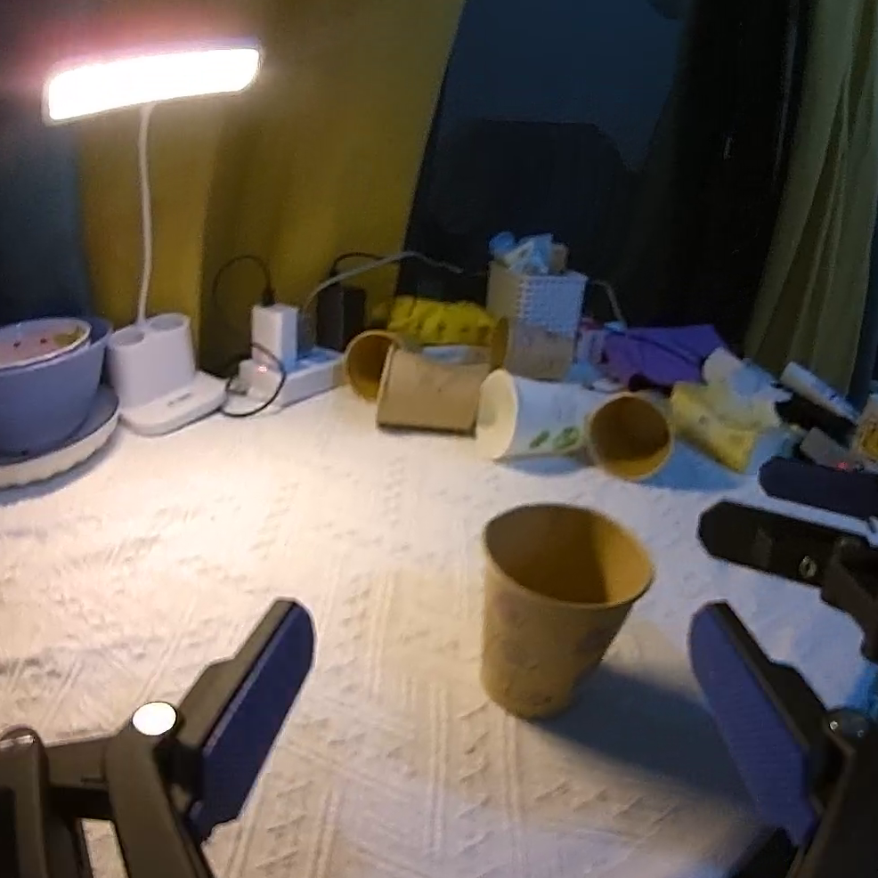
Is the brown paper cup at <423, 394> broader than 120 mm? no
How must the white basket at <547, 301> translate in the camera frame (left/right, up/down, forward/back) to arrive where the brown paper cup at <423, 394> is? 123 mm to the left / 140 mm down / 189 mm back
